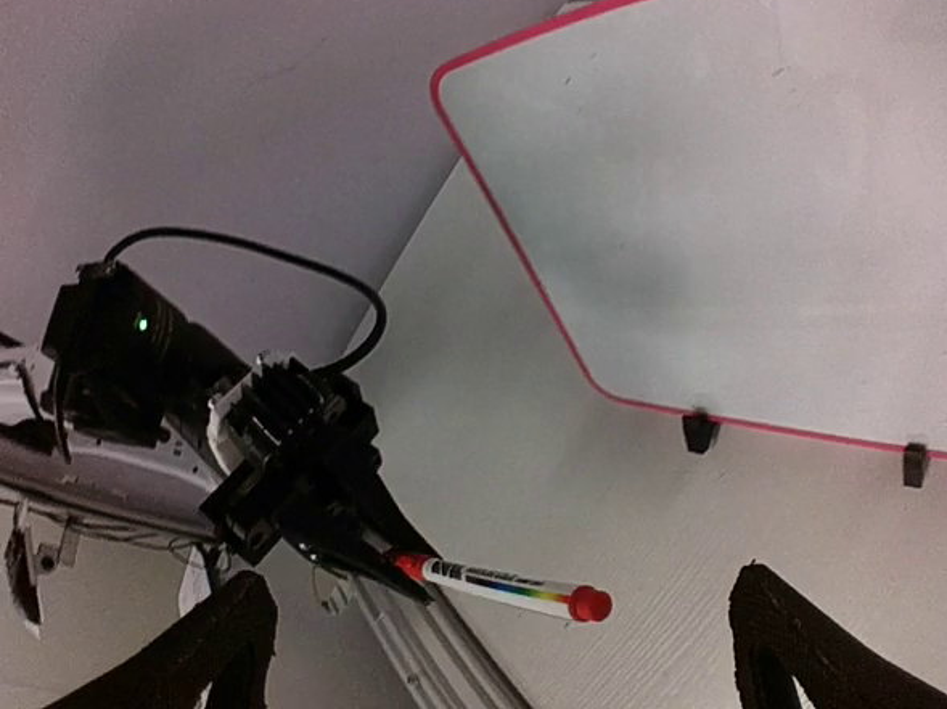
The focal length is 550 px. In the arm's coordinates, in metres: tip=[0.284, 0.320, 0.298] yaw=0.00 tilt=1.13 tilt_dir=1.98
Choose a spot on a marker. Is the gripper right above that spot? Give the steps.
Marker: at (563, 600)
Going straight down, the gripper lands at: (811, 577)
Error right in the picture ≈ -0.024 m
Error up in the picture ≈ 0.001 m
Picture right, in the arm's axes = (cos(yaw), sin(yaw)) = (cos(0.00), sin(0.00)) = (1.000, 0.000)
Picture up, in the arm's axes = (-sin(yaw), cos(yaw)) = (0.000, 1.000)
Move = error right × picture right + error up × picture up = -0.024 × (1.000, 0.000) + 0.001 × (0.000, 1.000) = (-0.024, 0.001) m
New position = tip + move = (0.284, 0.320) + (-0.024, 0.001) = (0.260, 0.321) m
Length of the move = √((-0.024)² + 0.001²) = 0.024 m
Lined up (within 0.02 m)? 0.024 ≥ 0.02, so no
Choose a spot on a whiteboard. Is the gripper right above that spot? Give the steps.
Whiteboard: at (751, 169)
Going straight down, the gripper lands at: (811, 577)
Error right in the picture ≈ 0.050 m (as if seen from straight overhead; perspective puts the point's pixel left of the landing spot)
Error up in the picture ≈ 0.160 m
Picture right, in the arm's axes = (cos(yaw), sin(yaw)) = (cos(0.00), sin(0.00)) = (1.000, 0.000)
Picture up, in the arm's axes = (-sin(yaw), cos(yaw)) = (0.000, 1.000)
Move = error right × picture right + error up × picture up = 0.050 × (1.000, 0.000) + 0.160 × (0.000, 1.000) = (0.050, 0.160) m
New position = tip + move = (0.284, 0.320) + (0.050, 0.160) = (0.334, 0.480) m
Length of the move = √(0.050² + 0.160²) = 0.168 m
Lined up (within 0.02 m)? 0.168 ≥ 0.02, so no
